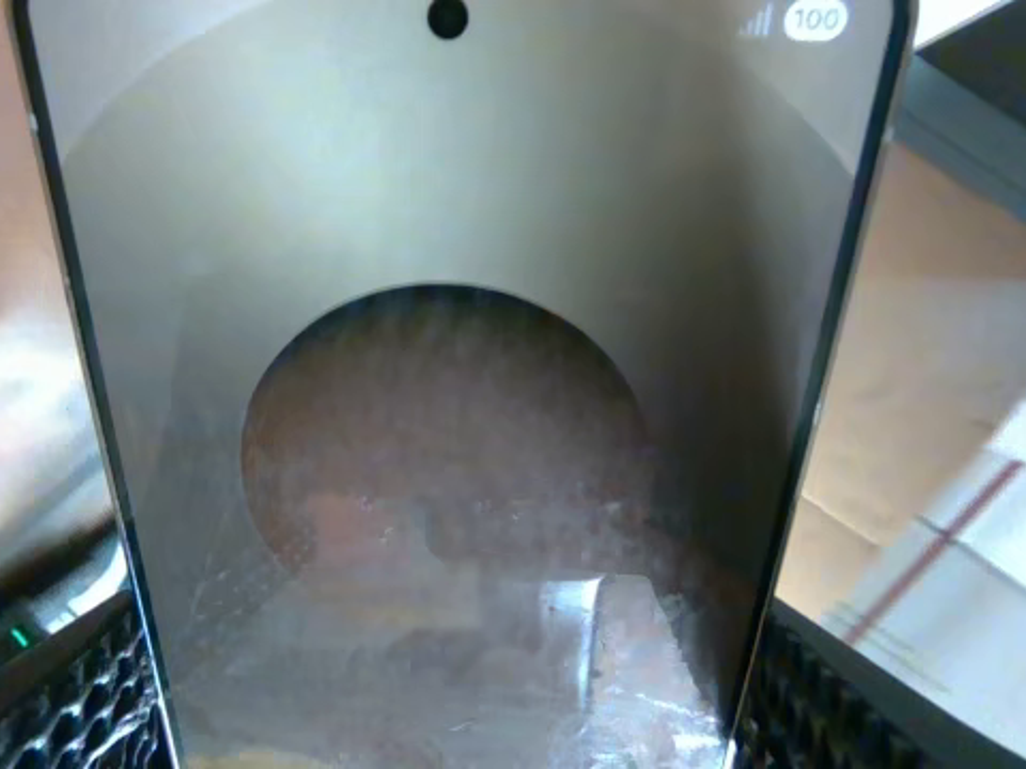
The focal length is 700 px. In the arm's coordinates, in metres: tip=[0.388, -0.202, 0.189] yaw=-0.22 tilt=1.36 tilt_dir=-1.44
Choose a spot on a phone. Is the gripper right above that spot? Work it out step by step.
Phone: pixel (460, 225)
Where the gripper would land: (442, 630)
Error right in the image: about 0.043 m
Error up in the image: about 0.023 m
Image right, in the arm's axes = (cos(yaw), sin(yaw)) = (cos(-0.22), sin(-0.22)) = (0.976, -0.218)
Image up, in the arm's axes = (-sin(yaw), cos(yaw)) = (0.218, 0.976)
Move = error right * image right + error up * image up = 0.043 * (0.976, -0.218) + 0.023 * (0.218, 0.976) = (0.047, 0.013) m
Goal = tip + move = (0.388, -0.202) + (0.047, 0.013) = (0.435, -0.189) m
Length of the move = sqrt(0.047^2 + 0.013^2) = 0.049 m
Lined up (within 0.02 m)? 0.049 >= 0.02, so no
